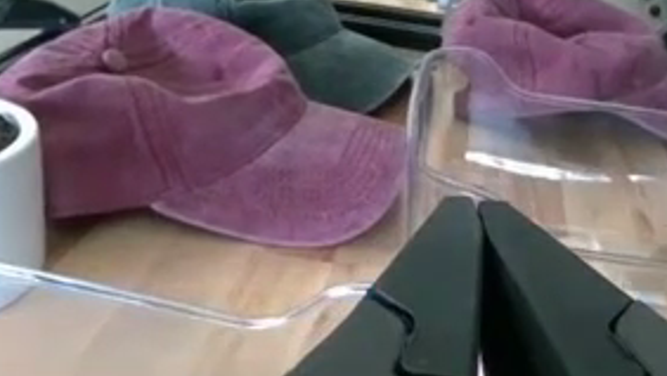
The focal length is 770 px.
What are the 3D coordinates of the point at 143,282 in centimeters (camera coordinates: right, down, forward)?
(-9.8, 4.8, 42.1)

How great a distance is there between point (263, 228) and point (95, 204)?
0.308 ft

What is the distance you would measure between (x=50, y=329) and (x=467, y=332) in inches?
13.91

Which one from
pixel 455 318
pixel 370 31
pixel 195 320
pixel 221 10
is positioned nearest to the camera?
pixel 455 318

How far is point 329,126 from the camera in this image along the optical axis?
52.1cm

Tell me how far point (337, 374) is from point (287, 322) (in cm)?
33.9

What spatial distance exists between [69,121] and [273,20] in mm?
244

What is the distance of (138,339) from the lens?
38.1 centimetres

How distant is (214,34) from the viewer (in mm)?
554

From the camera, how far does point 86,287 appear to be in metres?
0.41

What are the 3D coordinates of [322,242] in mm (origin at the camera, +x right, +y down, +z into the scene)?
(-5, 30, 451)

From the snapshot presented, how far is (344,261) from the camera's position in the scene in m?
0.45

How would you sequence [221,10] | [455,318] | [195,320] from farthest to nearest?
[221,10], [195,320], [455,318]

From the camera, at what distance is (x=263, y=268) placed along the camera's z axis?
1.430 feet

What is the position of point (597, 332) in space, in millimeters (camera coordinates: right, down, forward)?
(24, 13, 67)

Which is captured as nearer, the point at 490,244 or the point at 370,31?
the point at 490,244

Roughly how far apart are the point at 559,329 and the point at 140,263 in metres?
0.39

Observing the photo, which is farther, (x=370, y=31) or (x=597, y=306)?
(x=370, y=31)

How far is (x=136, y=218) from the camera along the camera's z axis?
1.552 ft

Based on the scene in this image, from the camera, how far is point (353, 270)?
1.441 feet

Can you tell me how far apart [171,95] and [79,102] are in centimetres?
5.0

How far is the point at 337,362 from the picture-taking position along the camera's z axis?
6.4 cm
